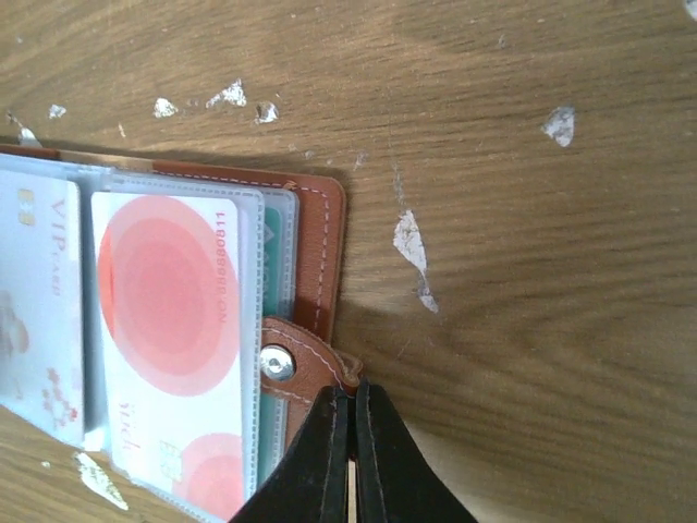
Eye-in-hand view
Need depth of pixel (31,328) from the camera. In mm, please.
143
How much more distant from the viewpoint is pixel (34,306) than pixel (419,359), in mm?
44
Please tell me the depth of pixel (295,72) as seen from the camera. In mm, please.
101
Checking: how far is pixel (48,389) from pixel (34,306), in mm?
29
